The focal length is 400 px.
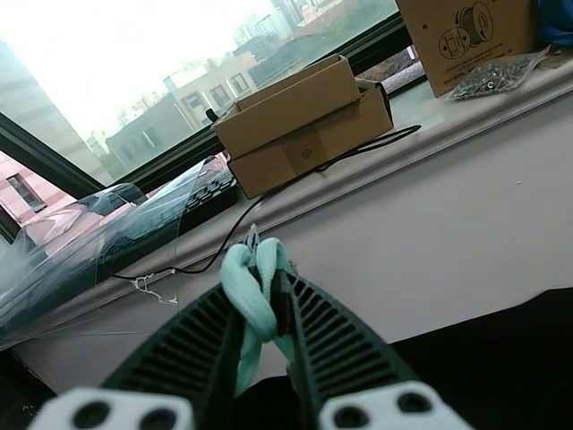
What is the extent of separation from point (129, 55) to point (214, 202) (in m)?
0.515

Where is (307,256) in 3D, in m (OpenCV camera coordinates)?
(0.013, 0.054, 0.526)

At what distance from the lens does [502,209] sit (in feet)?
1.513

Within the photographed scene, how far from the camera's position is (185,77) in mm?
873

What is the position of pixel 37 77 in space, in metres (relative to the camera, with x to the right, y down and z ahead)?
(-0.553, -0.293, 0.858)

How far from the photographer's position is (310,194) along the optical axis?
0.469m

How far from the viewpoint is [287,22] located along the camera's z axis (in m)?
0.833

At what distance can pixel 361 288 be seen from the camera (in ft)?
1.764

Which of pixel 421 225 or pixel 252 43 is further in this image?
pixel 252 43

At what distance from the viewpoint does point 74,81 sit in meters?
0.870

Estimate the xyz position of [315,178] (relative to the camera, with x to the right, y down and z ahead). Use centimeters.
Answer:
(2.1, -4.3, 47.1)

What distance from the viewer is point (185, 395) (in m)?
0.086

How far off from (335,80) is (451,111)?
132 mm

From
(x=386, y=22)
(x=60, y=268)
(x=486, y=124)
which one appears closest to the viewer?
(x=486, y=124)

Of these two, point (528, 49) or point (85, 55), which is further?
point (85, 55)

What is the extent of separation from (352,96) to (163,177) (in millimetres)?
583

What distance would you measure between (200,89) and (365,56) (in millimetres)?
359

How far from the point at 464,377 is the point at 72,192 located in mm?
882

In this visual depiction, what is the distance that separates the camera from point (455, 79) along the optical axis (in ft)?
1.602

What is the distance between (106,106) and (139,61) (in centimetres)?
12.8

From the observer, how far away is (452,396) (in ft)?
1.501

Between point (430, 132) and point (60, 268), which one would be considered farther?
point (60, 268)

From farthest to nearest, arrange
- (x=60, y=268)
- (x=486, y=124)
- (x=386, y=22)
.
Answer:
1. (x=386, y=22)
2. (x=60, y=268)
3. (x=486, y=124)
